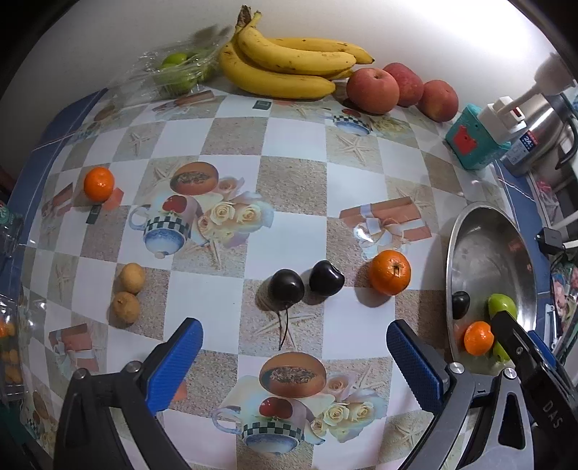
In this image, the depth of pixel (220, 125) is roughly 216 mm.
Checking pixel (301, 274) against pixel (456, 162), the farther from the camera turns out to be pixel (456, 162).
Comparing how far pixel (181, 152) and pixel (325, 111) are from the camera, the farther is pixel (325, 111).
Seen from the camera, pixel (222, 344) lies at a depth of 159 mm.
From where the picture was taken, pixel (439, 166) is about 236 mm away.
